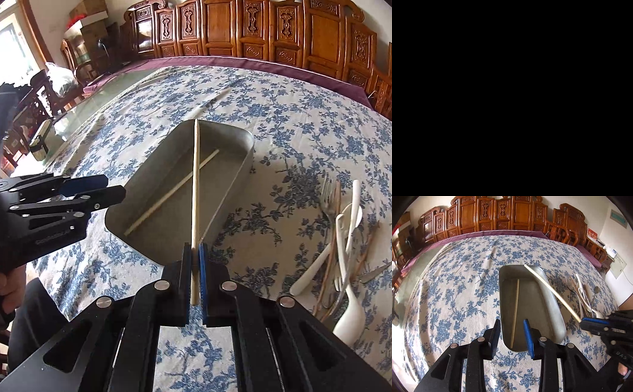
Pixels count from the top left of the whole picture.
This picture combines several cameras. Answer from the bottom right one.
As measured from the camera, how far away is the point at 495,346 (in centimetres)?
8.4

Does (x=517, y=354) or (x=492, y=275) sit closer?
(x=517, y=354)

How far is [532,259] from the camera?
364 mm

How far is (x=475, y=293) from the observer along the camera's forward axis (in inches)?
9.68

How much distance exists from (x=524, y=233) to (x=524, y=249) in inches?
27.01

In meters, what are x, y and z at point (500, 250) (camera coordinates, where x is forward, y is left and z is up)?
(0.389, 0.057, 0.223)

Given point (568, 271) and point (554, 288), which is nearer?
point (554, 288)

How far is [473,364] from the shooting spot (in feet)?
0.16

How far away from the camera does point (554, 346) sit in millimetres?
67

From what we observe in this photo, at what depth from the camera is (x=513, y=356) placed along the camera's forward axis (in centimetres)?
16.8

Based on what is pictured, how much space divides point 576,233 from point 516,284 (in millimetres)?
907

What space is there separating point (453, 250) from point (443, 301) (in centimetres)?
34.4

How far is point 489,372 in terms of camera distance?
0.470 feet

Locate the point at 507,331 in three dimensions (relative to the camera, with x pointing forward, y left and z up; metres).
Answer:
(0.197, 0.012, -0.072)

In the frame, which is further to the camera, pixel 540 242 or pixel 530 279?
pixel 540 242

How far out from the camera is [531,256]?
379 mm

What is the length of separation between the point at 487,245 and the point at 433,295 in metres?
0.35
